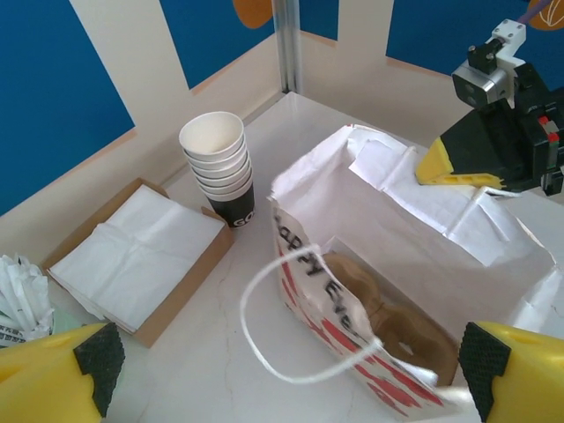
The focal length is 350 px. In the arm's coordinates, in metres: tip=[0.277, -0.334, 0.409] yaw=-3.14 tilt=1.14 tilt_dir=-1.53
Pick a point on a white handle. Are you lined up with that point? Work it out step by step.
White handle: at (252, 340)
Going straight down, the gripper lands: below the picture
Gap right in the picture ≈ -0.080 m
Gap up in the picture ≈ 0.136 m
Picture right, in the arm's axes = (cos(yaw), sin(yaw)) = (cos(-3.14), sin(-3.14)) = (-1.000, -0.002)
Picture up, in the arm's axes = (-sin(yaw), cos(yaw)) = (0.002, -1.000)
Move = gap right · picture right + gap up · picture up = -0.080 · (-1.000, -0.002) + 0.136 · (0.002, -1.000) = (0.080, -0.136) m
Target = tip + move = (0.277, -0.334) + (0.080, -0.136) = (0.357, -0.470) m
Distance to move = √(0.080² + (-0.136)²) = 0.158 m
Lined up (within 0.02 m)? 0.158 ≥ 0.02, so no
